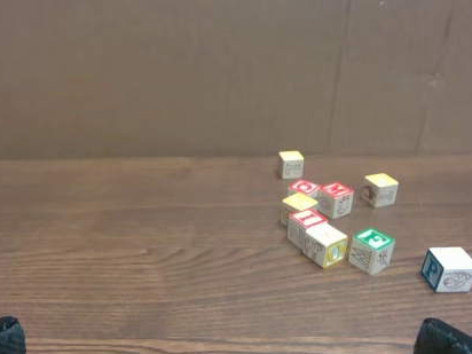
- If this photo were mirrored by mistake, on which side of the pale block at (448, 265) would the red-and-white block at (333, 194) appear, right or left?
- right
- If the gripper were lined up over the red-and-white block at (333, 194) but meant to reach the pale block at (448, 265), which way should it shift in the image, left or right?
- right
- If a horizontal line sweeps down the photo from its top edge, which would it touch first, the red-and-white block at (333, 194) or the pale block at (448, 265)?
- the red-and-white block
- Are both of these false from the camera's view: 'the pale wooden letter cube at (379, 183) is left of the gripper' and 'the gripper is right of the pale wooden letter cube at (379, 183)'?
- yes
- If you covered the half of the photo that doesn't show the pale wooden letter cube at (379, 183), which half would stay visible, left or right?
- right
